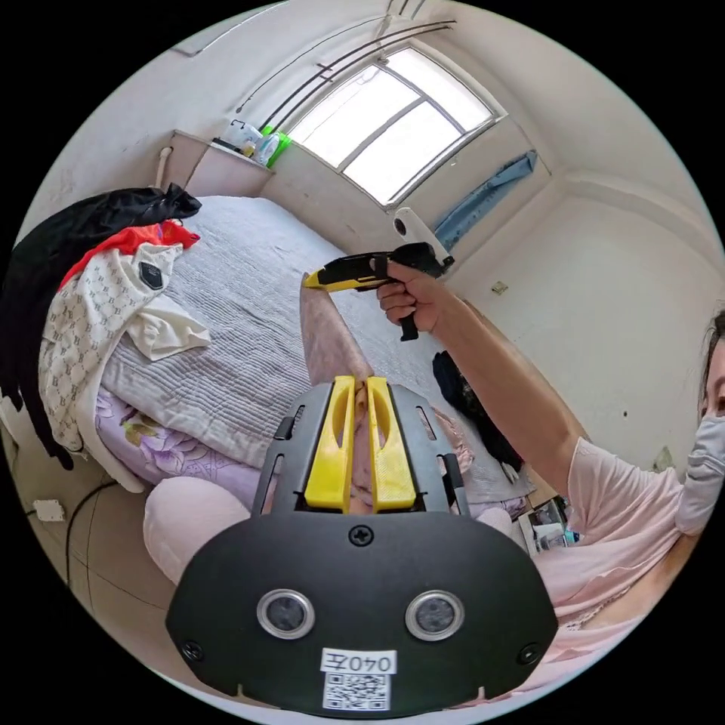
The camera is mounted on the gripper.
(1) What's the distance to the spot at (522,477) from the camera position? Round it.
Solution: about 4 feet
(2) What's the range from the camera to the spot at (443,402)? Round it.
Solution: about 4 feet
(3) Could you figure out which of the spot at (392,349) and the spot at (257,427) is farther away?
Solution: the spot at (392,349)
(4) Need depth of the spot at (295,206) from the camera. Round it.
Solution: about 6 feet
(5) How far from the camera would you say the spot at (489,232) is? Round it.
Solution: about 7 feet
